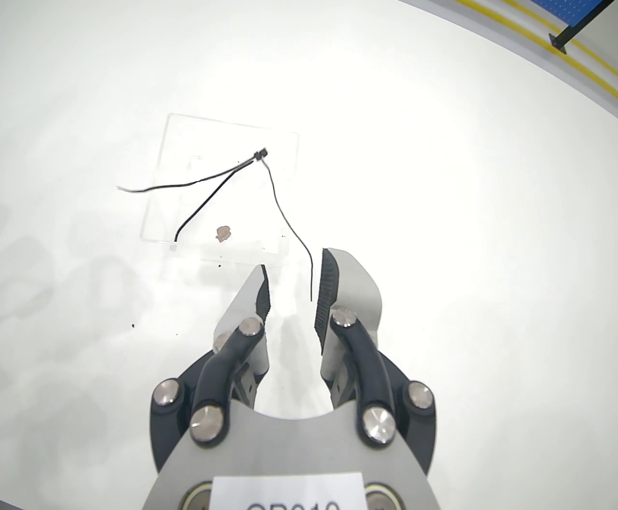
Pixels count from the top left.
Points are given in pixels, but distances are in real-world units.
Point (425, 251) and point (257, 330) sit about 19.1 centimeters from each other.
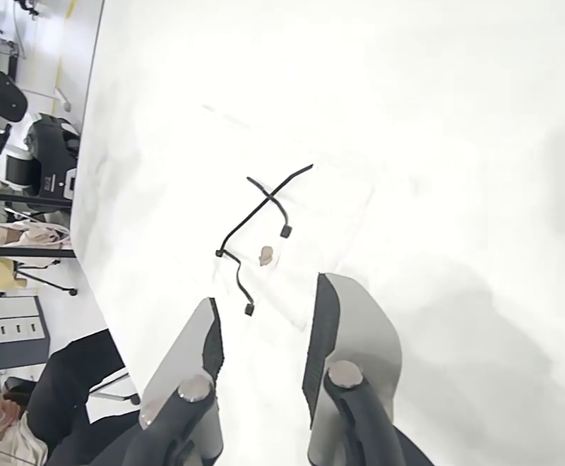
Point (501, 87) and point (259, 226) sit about 14.0 centimeters from each other.
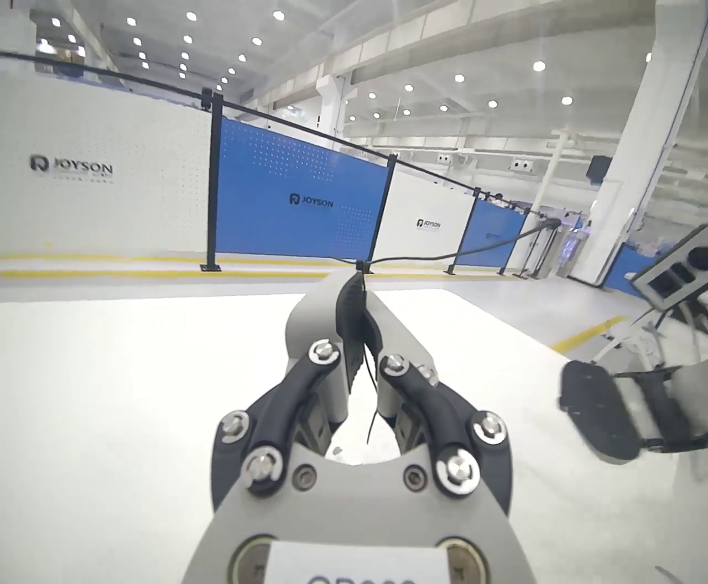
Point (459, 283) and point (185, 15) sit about 588.8 centimeters from each other.
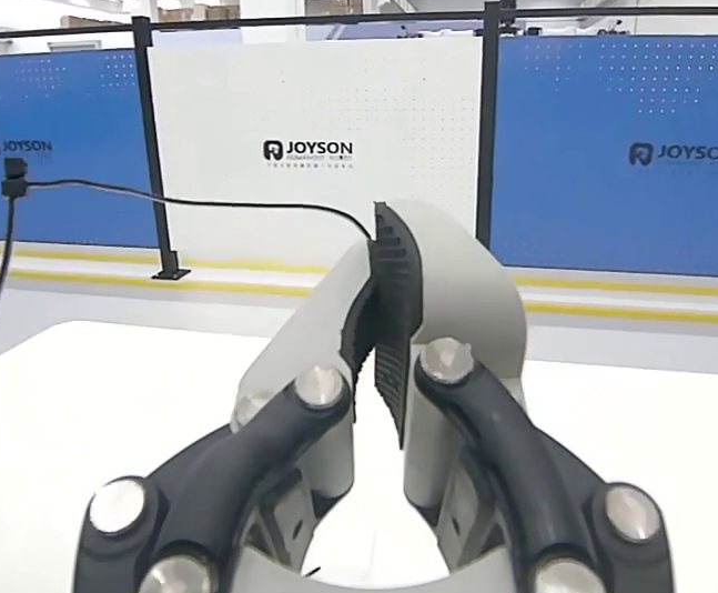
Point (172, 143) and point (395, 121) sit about 101.5 centimeters from each other.
